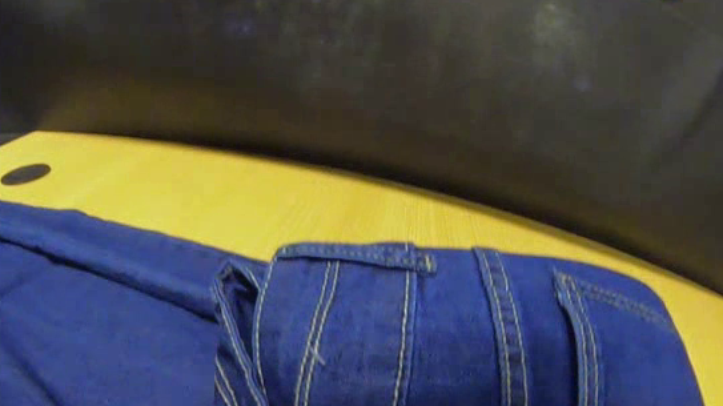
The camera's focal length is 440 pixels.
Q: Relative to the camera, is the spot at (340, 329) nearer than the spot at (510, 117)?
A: Yep
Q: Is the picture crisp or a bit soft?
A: The picture is a bit soft, with fine detail smeared.
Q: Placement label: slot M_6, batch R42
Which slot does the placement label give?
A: The placement label gives slot M_6.
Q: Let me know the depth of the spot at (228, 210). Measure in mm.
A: 321mm
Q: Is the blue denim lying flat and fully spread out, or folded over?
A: Folded over
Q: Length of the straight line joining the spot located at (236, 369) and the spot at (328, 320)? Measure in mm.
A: 38mm
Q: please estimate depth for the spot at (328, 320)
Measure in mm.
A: 143mm
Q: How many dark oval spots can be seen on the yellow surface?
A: There is one dark oval spot on the yellow surface.
